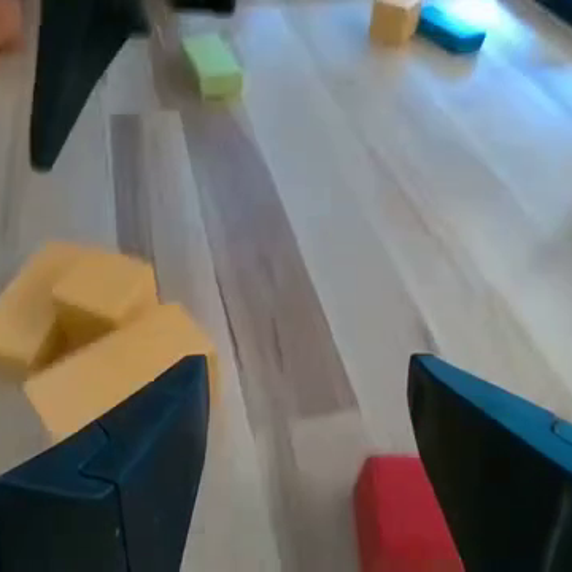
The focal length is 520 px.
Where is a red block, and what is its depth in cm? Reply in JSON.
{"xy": [405, 542], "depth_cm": 14.4}
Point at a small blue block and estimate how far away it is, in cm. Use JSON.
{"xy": [458, 37], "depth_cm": 40.7}
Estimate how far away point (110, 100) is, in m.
0.34
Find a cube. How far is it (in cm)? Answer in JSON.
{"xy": [105, 293], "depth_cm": 19.7}
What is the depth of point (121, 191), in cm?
28.3
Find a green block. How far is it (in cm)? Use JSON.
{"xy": [212, 57], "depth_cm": 35.9}
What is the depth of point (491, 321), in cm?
23.6
